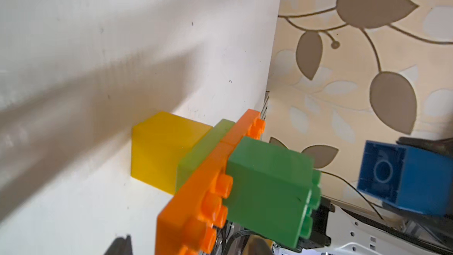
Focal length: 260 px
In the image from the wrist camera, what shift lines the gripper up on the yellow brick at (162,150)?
1.6 cm to the left; 0.3 cm up
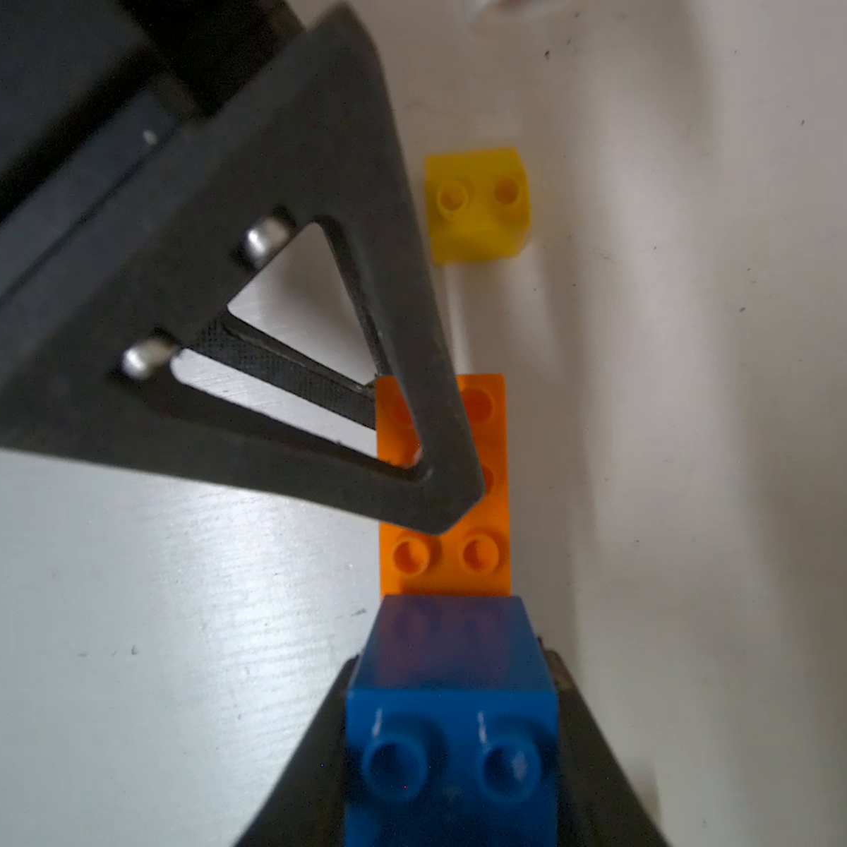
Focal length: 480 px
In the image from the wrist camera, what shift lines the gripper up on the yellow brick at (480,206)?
1.3 cm to the right; 7.7 cm up
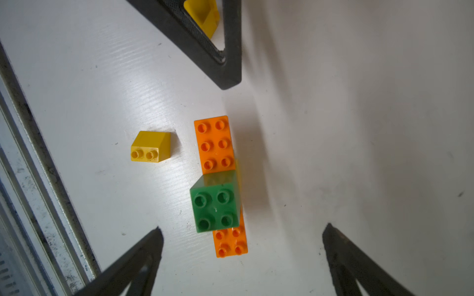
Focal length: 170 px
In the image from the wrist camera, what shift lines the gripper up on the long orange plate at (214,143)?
2.4 cm to the left; 2.1 cm up
